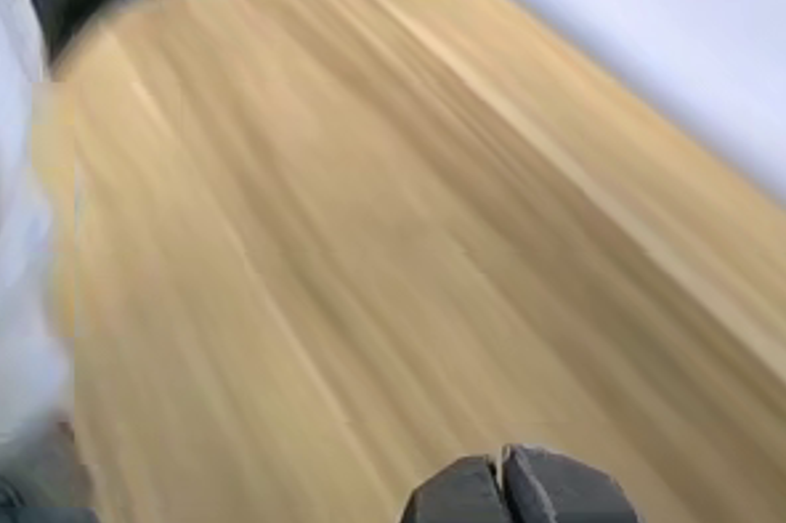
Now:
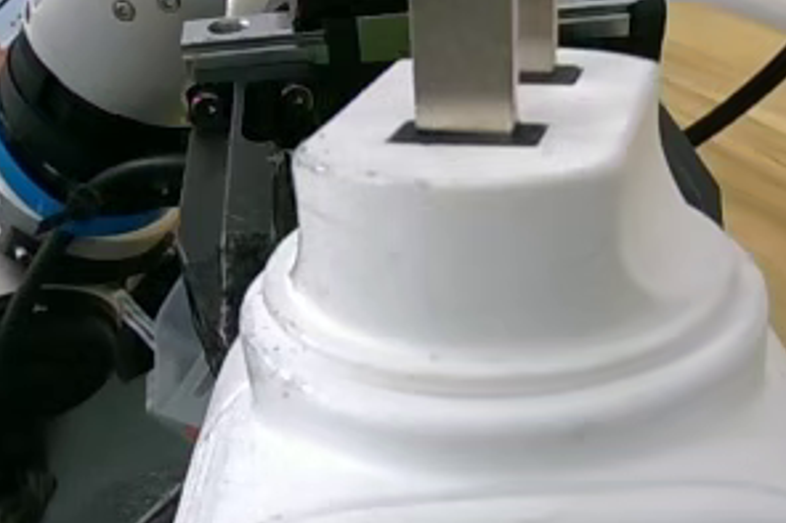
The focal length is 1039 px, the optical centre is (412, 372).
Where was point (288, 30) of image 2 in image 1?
out of view
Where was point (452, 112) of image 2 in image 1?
moved
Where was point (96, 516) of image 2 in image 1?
on the gripper
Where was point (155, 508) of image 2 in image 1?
on the gripper
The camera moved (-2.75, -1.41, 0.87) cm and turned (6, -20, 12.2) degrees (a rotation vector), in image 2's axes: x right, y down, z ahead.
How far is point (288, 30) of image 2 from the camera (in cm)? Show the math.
Same point in image 1: out of view, so can't triangulate
Depth by eye ≈ 16.4 cm
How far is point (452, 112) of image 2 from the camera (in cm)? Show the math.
Same point in image 1: it moved, so can't triangulate
Depth by eye ≈ 6.9 cm
